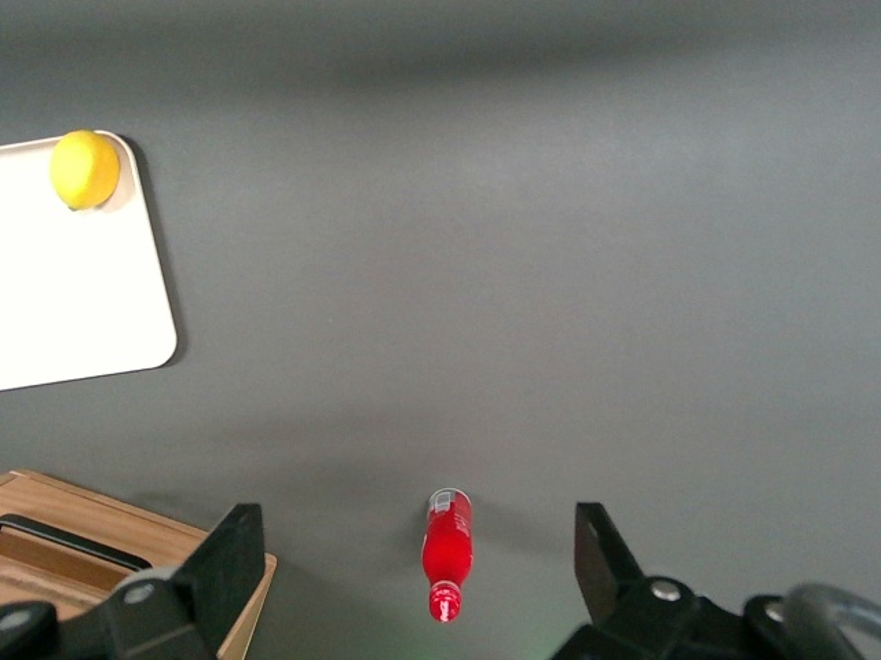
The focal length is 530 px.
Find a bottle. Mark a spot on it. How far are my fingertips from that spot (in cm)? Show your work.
Where the fingertips would meet: pixel (413, 512), depth: about 15.5 cm
Bottle: pixel (450, 550), depth: about 51.7 cm
Ahead = object depth - fingertip depth = 51.7 - 15.5 = 36.2 cm
Right of the fingertips: about 1.4 cm
Down from the fingertips: about 16.2 cm
Distance = sqrt(ahead^2 + right^2 + down^2) = sqrt(36.2^2 + 1.4^2 + 16.2^2) = 39.7 cm
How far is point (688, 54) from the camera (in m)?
0.570
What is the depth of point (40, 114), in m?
0.584
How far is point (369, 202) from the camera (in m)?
0.595
